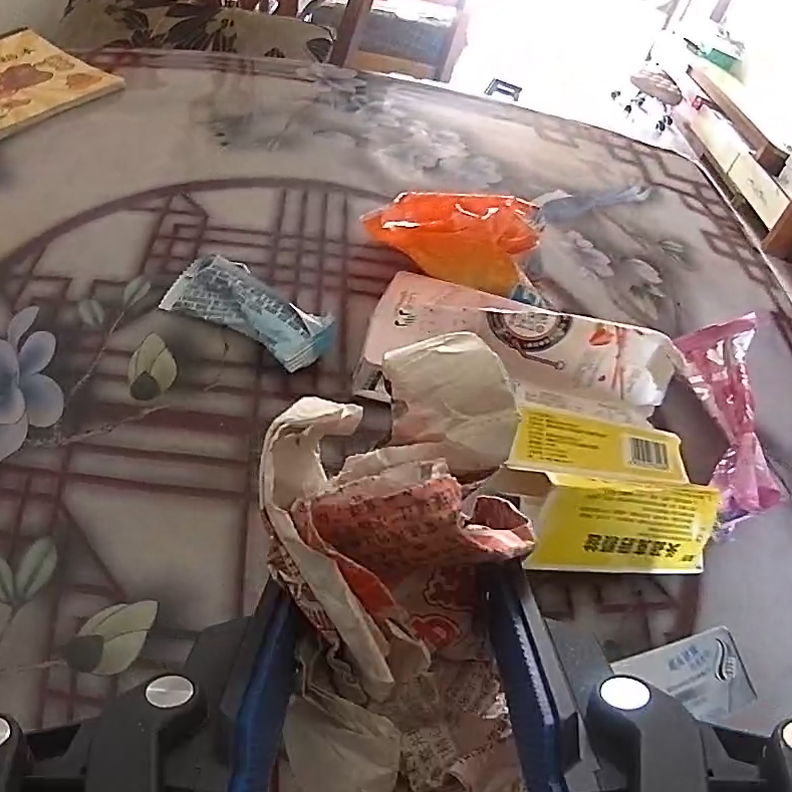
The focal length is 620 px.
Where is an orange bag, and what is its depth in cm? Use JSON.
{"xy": [459, 232], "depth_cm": 33.3}
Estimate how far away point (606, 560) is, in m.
0.253
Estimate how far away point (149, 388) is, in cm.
28.4
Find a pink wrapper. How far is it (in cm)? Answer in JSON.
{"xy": [735, 392], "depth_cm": 32.5}
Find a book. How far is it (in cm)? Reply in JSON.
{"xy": [22, 86], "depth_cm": 41.9}
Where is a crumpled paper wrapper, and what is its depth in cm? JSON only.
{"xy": [399, 553], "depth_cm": 9.3}
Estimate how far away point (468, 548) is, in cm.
9.4
